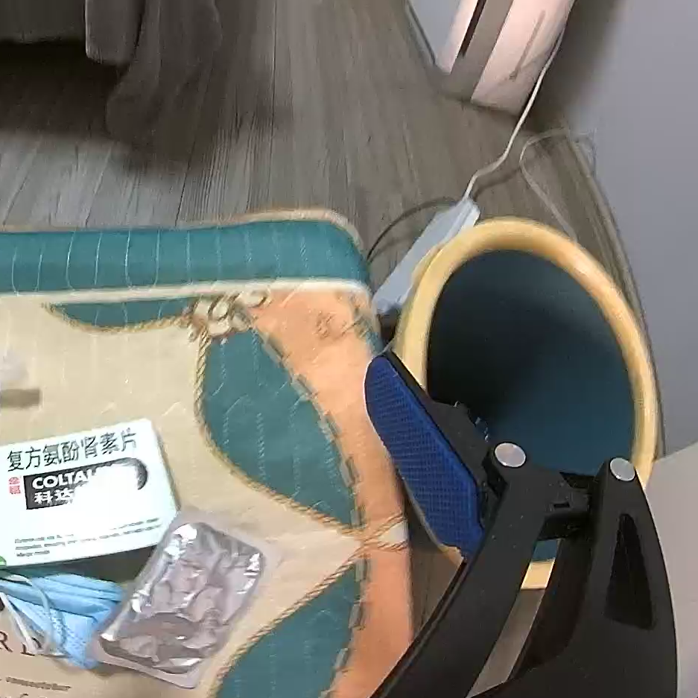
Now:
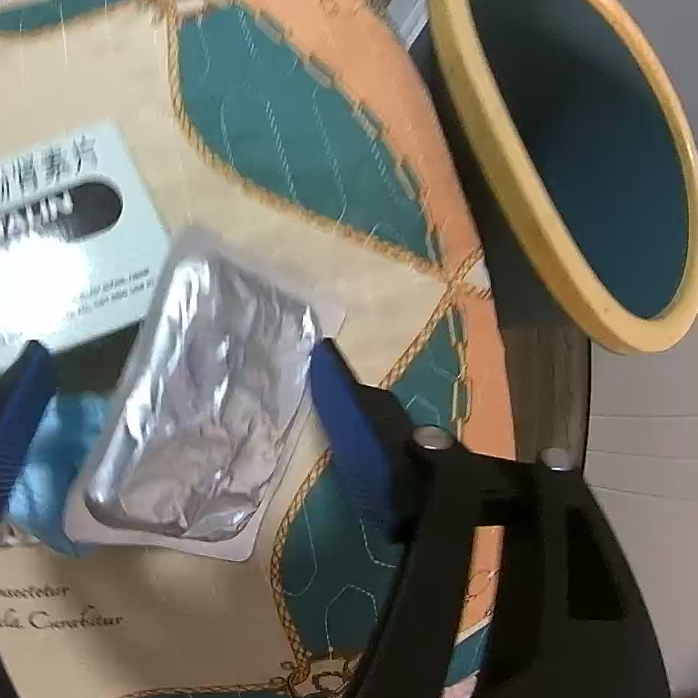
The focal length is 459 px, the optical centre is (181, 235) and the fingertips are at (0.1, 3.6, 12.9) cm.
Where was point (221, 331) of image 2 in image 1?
[196, 564]
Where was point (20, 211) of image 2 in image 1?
[83, 469]
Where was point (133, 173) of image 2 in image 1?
[158, 456]
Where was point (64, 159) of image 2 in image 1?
[115, 441]
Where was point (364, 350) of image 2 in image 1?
[292, 578]
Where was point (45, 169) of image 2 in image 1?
[102, 445]
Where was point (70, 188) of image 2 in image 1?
[117, 460]
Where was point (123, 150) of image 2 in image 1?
[154, 439]
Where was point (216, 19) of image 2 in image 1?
[235, 341]
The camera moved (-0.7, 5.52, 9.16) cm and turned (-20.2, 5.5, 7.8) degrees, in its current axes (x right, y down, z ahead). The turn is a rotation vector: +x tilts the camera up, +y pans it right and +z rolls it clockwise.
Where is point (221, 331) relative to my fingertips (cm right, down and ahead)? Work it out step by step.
In image 1: (196, 564)
Lens distortion: too large to triangulate
Depth by eye ≈ 12.1 cm
Right of the camera = (x - centre x) * depth / focal length = (221 - 181) * 12.1 / 459 = 1.1 cm
Down from the camera = (y - centre y) * depth / focal length = (331 - 235) * 12.1 / 459 = 2.5 cm
Offset = (right, down, depth) - fingertips = (1.1, 2.5, 12.1) - (0.1, 3.6, 12.9) = (1.0, -1.1, -0.8) cm
Between the fingers? maybe
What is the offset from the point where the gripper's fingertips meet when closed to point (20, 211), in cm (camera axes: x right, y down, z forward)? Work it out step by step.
In image 1: (83, 469)
Lens distortion: too large to triangulate
Depth by eye ≈ 13.8 cm
Right of the camera ≈ -5.1 cm
Down from the camera ≈ -0.8 cm
Offset = (right, down, depth) - fingertips = (-5.1, -0.8, 13.8) - (0.1, 3.6, 12.9) = (-5.2, -4.4, 0.9) cm
Between the fingers? no
